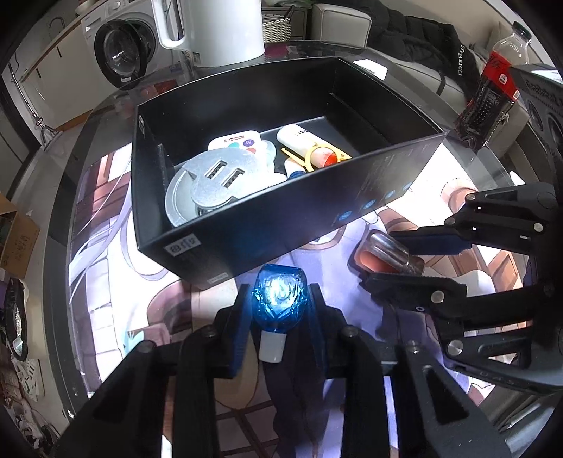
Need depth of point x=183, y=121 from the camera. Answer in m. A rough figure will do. 0.14
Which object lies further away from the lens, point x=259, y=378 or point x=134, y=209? point x=259, y=378
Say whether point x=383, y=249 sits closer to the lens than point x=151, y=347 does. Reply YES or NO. NO.
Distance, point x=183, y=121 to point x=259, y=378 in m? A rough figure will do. 0.19
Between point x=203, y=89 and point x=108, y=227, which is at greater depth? point x=108, y=227
